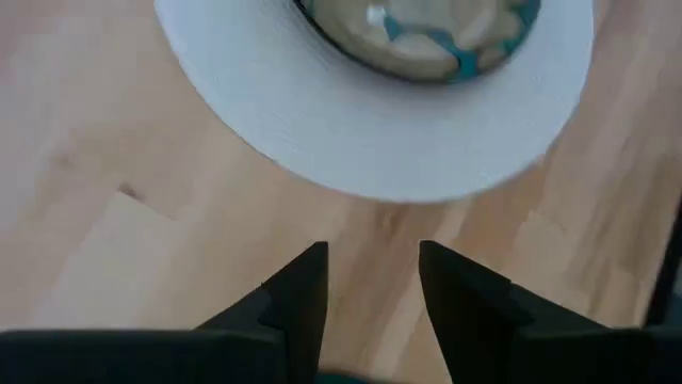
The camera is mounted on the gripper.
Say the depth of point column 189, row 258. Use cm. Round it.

22

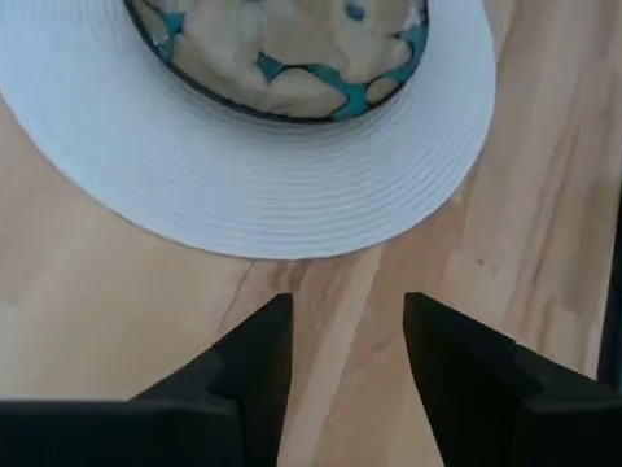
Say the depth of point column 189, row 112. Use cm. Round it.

27

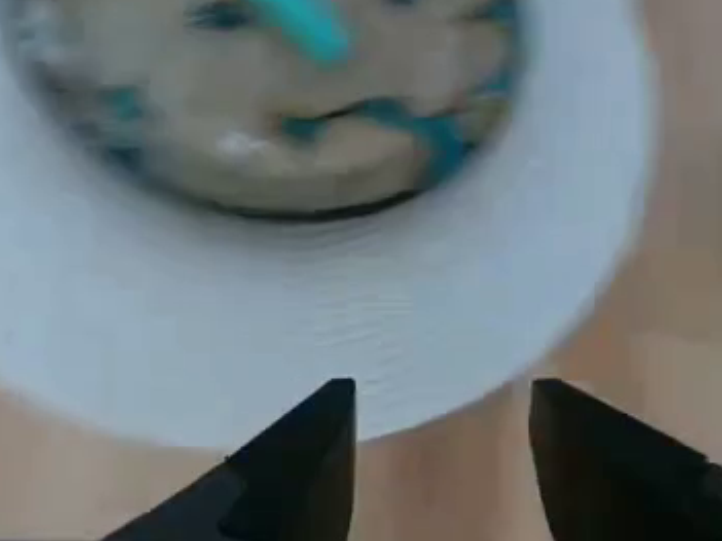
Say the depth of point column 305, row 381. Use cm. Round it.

26

